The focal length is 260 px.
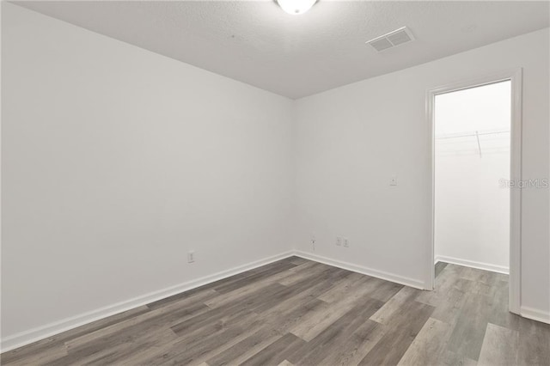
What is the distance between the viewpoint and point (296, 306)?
2.60m

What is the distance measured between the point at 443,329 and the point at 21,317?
3.35 meters

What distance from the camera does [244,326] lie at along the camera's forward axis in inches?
88.7

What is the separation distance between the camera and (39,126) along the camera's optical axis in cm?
209

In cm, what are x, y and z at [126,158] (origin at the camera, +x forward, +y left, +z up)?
(255, 145, 24)

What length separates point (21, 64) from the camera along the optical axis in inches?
79.3

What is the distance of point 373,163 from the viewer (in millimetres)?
3434

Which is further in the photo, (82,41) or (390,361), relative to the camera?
(82,41)

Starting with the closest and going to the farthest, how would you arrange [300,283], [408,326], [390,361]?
[390,361] → [408,326] → [300,283]

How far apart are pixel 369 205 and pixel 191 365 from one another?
2660 millimetres

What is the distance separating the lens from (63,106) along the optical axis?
2.20 meters

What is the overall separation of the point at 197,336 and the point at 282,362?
0.75 meters

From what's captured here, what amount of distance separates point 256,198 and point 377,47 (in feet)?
7.72

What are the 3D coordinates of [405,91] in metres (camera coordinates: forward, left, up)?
(3.12, -1.55, 1.09)

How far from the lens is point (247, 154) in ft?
12.0

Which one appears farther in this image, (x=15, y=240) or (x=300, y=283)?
(x=300, y=283)

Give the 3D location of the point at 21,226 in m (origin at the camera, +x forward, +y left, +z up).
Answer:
(2.02, 1.95, -0.33)

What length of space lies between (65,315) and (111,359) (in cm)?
71

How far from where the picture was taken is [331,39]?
2428 millimetres

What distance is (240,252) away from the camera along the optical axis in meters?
3.58

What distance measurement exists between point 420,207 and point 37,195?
12.2 ft

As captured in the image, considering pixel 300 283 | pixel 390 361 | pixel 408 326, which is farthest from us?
pixel 300 283

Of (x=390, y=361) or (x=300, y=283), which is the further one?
(x=300, y=283)
